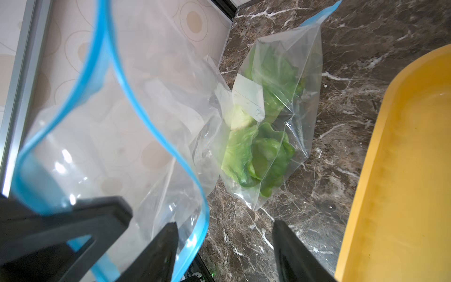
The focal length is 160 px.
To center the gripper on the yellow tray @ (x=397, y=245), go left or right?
right
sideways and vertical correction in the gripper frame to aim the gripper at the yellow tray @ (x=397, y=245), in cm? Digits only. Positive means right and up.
21.2, -10.8
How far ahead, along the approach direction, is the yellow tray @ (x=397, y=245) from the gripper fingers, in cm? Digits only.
5.9
